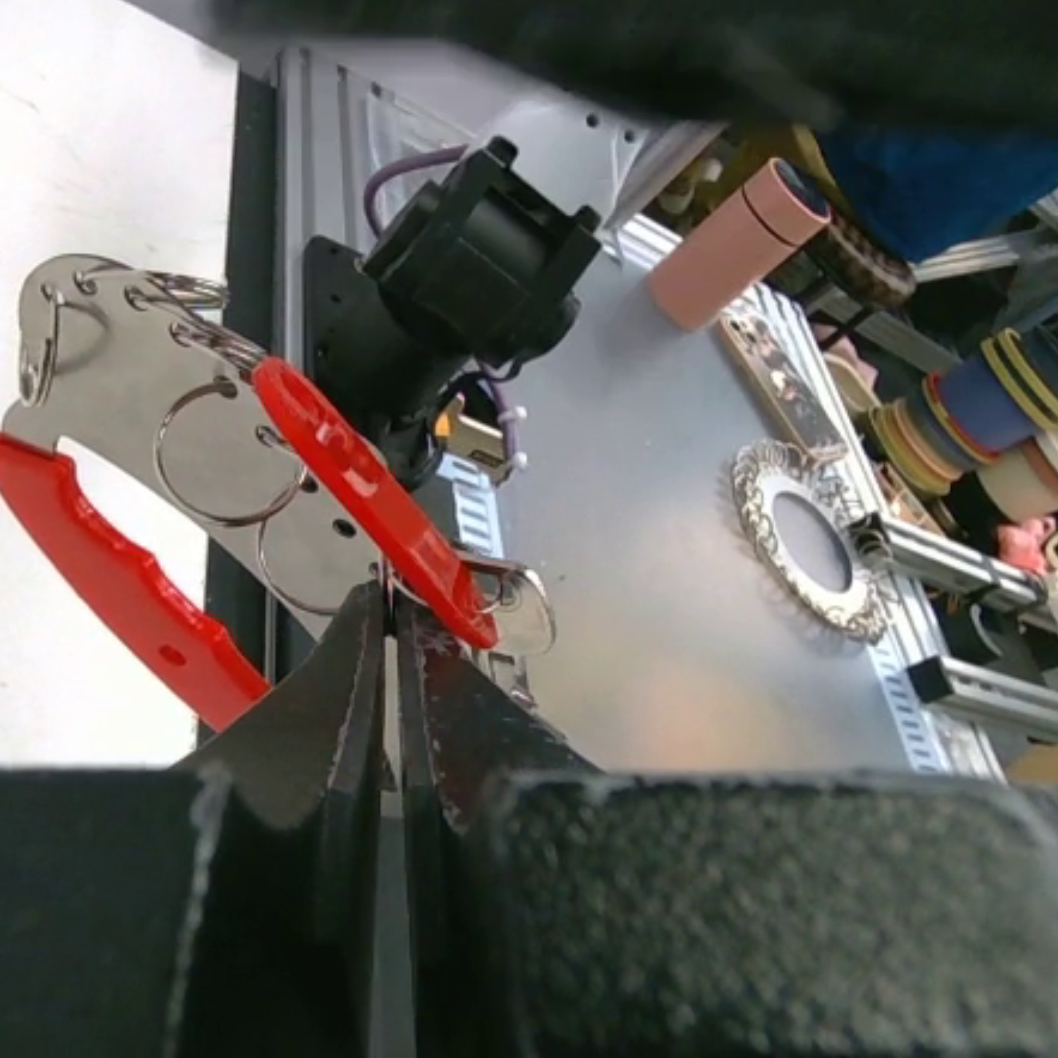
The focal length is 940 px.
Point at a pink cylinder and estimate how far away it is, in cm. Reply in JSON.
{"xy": [774, 209], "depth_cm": 68.8}
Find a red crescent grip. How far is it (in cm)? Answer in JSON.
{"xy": [120, 580], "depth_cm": 16.1}
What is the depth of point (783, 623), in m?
0.620
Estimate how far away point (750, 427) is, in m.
0.746
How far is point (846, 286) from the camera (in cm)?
174.4
